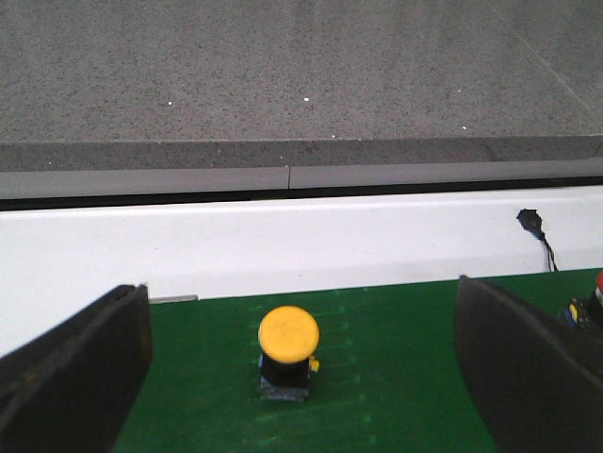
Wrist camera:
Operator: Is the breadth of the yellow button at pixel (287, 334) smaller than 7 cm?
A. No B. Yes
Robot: B
